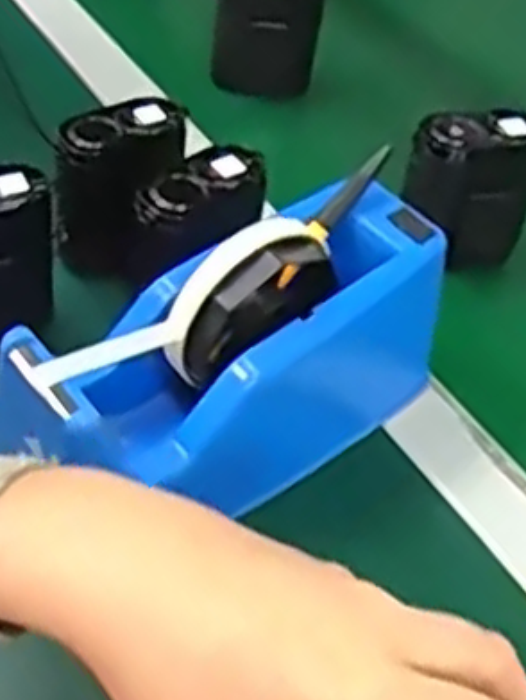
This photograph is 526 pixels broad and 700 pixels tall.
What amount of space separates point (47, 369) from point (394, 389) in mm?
179

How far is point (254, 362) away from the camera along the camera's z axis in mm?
427

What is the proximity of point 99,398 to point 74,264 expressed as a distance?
12.3cm

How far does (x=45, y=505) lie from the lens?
30.7cm

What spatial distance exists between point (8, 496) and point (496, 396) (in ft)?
2.999

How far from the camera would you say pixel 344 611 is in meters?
0.306

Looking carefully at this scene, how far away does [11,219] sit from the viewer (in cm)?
46.7

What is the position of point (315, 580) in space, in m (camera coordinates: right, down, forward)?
(0.013, 0.062, 0.312)

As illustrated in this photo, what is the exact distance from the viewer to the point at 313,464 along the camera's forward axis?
488 mm

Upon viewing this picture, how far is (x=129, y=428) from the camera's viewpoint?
0.479 metres

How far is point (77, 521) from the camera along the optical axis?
30.4 centimetres

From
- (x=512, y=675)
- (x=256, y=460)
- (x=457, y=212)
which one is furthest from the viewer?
(x=457, y=212)

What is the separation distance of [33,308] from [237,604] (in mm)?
272

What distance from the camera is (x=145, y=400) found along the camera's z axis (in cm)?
47.8

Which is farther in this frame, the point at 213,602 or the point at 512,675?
the point at 512,675

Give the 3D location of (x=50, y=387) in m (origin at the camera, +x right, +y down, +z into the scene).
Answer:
(-0.077, 0.014, 0.392)

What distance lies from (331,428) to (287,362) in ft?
0.196

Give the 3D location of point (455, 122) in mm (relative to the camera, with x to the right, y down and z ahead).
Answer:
(99, -118, 562)

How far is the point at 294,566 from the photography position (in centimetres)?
31.3

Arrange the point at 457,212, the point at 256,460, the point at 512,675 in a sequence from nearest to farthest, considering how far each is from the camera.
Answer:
the point at 512,675
the point at 256,460
the point at 457,212

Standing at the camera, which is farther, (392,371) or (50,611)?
(392,371)

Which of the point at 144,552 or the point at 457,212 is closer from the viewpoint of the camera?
the point at 144,552

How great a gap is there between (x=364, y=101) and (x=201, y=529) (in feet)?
1.687
